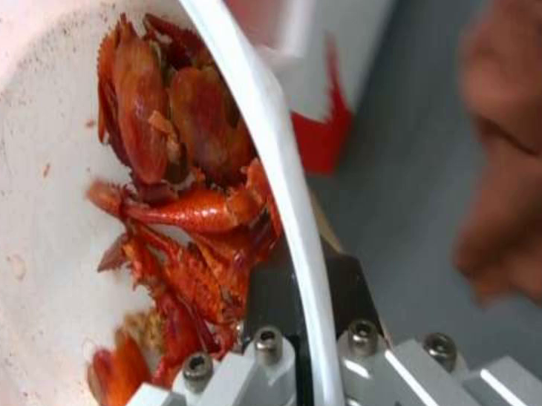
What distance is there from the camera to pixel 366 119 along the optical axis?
17.65 inches

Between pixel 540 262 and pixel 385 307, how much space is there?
17.1cm

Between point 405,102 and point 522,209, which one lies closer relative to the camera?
point 522,209

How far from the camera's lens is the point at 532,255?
0.31 m

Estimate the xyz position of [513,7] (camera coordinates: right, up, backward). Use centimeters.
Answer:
(21.2, 12.8, -32.2)

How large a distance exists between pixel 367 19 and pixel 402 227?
179 millimetres

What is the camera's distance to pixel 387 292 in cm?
43.8

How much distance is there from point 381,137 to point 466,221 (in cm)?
12.7

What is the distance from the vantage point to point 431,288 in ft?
1.28

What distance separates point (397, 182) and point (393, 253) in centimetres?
6.3

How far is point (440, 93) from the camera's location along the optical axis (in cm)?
38.7

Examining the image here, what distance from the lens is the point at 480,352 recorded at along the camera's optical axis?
0.34 m

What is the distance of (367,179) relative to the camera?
46.4 centimetres

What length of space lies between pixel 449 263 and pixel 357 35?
196 millimetres

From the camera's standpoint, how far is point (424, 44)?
0.40 meters

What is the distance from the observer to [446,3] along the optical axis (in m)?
0.38

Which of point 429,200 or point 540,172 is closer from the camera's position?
point 540,172

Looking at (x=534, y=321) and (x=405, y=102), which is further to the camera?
(x=405, y=102)

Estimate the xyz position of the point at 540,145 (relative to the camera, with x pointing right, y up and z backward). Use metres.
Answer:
(0.224, 0.036, -0.305)

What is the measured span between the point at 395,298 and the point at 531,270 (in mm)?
149

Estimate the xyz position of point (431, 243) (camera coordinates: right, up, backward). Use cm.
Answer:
(17.2, -3.3, -39.0)
